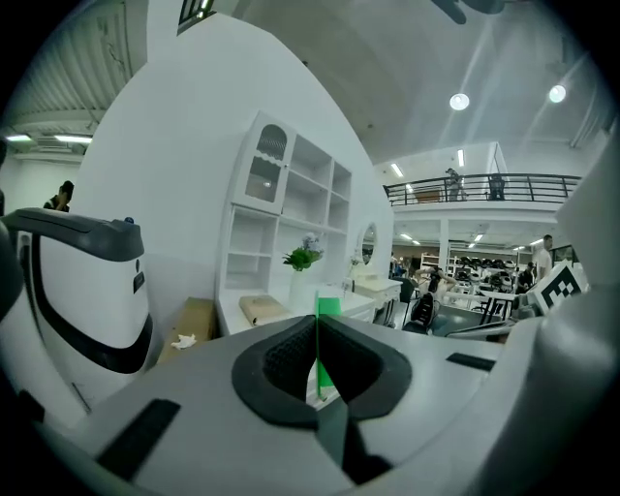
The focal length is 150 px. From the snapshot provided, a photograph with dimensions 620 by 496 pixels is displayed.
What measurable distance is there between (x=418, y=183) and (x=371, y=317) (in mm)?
5529

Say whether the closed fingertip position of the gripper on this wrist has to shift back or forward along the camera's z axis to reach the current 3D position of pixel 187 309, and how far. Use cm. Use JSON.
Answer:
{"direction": "forward", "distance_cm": 48.9}

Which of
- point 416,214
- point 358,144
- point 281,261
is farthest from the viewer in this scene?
point 416,214

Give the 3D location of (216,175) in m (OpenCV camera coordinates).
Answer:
(-0.639, -0.475, 0.828)

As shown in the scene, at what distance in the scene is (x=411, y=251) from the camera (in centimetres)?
529.0

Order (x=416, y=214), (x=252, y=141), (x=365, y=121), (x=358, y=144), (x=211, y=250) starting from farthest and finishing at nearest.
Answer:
1. (x=416, y=214)
2. (x=365, y=121)
3. (x=358, y=144)
4. (x=211, y=250)
5. (x=252, y=141)

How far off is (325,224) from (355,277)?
0.932 metres

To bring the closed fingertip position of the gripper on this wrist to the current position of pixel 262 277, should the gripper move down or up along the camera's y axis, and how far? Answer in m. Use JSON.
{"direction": "down", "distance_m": 0.160}

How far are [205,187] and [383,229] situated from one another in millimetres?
2647

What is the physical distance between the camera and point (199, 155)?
2.406 ft

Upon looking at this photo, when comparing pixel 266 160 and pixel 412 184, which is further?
pixel 412 184

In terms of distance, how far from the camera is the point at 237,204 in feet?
2.345

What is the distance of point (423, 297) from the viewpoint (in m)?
1.705

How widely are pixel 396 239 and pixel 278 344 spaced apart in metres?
6.521

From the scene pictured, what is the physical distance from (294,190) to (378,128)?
4779 millimetres

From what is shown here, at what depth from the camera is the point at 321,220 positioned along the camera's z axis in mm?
1185

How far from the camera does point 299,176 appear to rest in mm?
977

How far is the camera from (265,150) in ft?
2.551

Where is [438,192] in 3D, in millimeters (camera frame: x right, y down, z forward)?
(4363, -1866, 3951)

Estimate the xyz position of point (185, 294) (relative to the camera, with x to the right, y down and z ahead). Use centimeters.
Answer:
(-80.4, 31.1, 73.9)

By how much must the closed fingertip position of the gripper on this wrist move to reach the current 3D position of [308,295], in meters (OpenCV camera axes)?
(-0.030, 0.291, 0.874)

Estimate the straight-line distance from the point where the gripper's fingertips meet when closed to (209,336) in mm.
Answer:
680

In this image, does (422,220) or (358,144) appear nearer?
(358,144)

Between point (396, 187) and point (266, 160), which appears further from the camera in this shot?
point (396, 187)

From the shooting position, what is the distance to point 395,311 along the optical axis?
2.311 meters

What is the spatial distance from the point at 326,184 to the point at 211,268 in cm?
108.3

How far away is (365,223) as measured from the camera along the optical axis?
2069 millimetres
